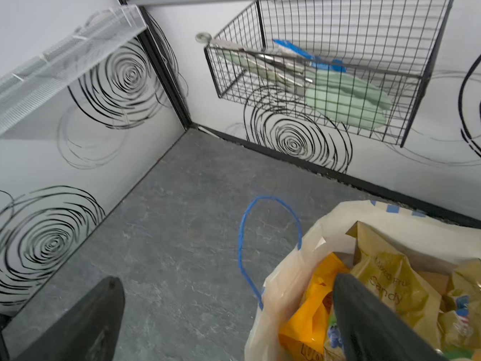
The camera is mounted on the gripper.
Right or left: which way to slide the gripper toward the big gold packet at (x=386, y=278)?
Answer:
Right.
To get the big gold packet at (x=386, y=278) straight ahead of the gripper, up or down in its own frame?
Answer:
It's down in the gripper's frame.
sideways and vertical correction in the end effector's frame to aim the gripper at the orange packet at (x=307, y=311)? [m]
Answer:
It's 0.09 meters right and 0.19 meters down.
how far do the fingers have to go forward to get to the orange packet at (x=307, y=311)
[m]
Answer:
0.10 meters in the pointing direction.
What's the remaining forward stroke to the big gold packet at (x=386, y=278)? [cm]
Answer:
About 13 centimeters, forward only.
